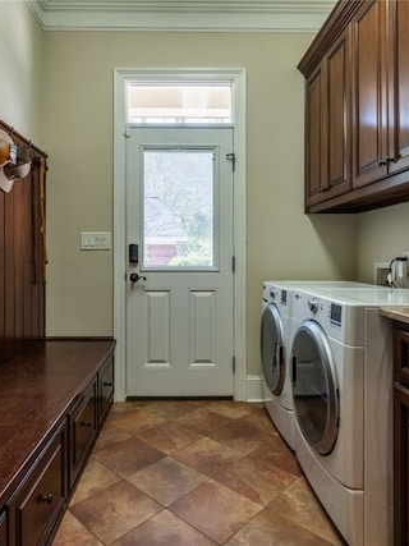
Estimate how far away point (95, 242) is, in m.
2.604
